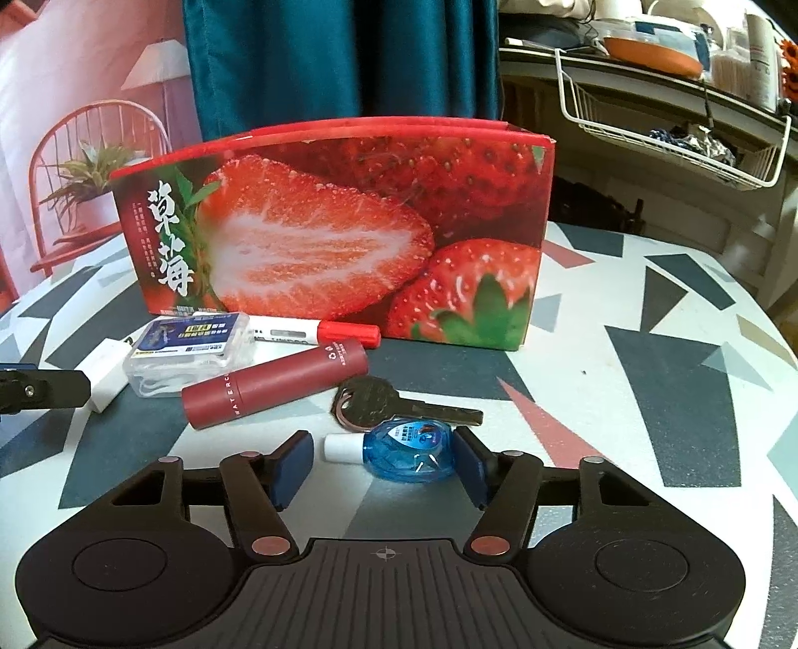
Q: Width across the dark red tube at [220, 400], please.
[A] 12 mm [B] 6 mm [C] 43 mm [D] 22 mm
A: D
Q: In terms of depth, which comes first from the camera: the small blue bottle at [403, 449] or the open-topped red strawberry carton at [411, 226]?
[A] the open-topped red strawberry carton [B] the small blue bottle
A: B
